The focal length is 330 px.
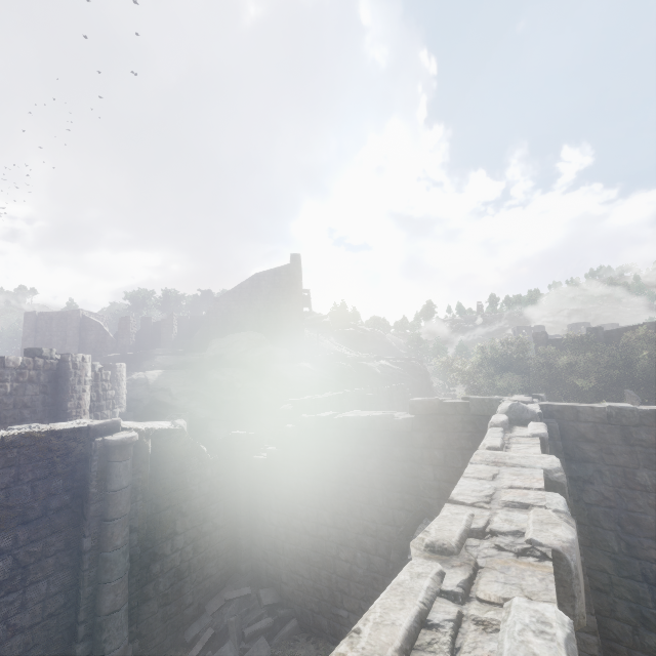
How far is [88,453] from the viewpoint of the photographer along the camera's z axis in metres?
8.02

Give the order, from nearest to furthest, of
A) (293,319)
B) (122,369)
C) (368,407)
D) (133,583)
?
(133,583)
(368,407)
(122,369)
(293,319)

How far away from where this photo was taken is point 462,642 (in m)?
1.15

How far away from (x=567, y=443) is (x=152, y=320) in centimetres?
4489

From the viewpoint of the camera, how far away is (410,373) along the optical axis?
39.7 metres

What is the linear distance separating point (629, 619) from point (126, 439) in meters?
11.4

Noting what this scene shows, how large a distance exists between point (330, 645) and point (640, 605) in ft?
25.2

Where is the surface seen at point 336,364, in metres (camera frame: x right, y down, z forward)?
(0.91, 3.82, 34.44)

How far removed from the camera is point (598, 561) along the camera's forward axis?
6598 mm

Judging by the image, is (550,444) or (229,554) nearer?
(550,444)

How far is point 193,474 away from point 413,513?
22.5ft

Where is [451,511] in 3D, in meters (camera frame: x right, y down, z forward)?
(0.80, 1.18, 2.11)

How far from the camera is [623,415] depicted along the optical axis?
21.2 ft

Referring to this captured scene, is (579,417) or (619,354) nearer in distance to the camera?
(579,417)

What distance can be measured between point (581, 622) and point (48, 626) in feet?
34.1

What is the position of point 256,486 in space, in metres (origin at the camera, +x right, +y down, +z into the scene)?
(-2.54, 5.64, 11.69)

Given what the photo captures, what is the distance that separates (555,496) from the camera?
2.33m

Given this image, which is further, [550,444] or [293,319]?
[293,319]

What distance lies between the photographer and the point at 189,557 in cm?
995

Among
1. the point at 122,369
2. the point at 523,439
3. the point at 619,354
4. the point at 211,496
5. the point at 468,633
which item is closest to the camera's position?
the point at 468,633

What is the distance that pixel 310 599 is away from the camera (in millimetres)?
9977

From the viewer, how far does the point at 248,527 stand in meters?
11.6

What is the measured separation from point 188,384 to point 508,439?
95.6 feet
